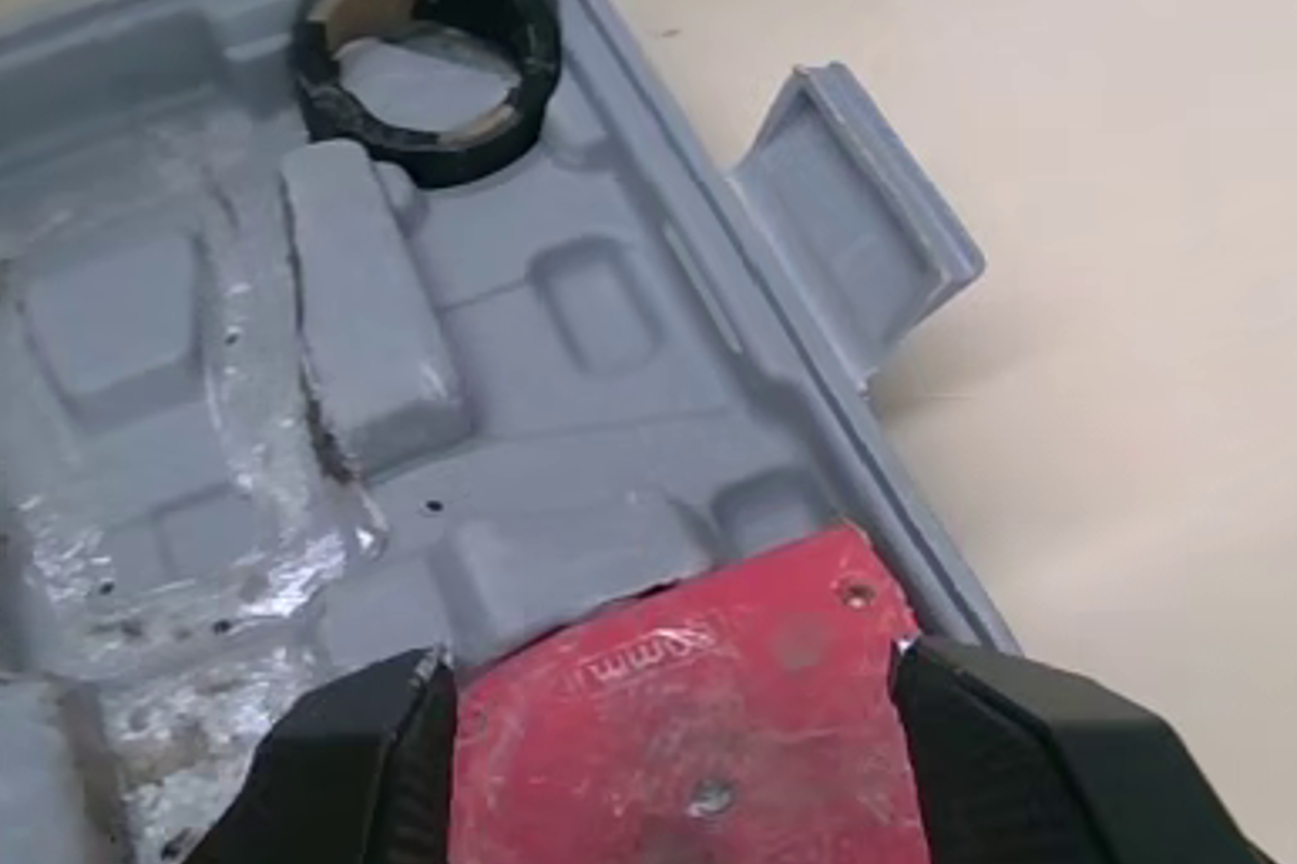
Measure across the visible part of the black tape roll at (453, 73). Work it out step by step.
Physical span: about 4.3 cm
Opposite edges: (299, 18), (543, 105)
Span in the image = sqrt((543 - 299)^2 + (105 - 18)^2) = 259 px
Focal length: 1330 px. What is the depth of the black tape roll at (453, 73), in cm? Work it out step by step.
Depth = focal length * physical span / span in the image = 1330 * 4.3 / 259 = 22.1 cm
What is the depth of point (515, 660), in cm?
15.6
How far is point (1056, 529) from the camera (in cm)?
18.1
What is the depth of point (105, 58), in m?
0.218
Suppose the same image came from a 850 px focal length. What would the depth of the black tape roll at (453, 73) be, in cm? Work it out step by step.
Depth = focal length * physical span / span in the image = 850 * 4.3 / 259 = 14.1 cm
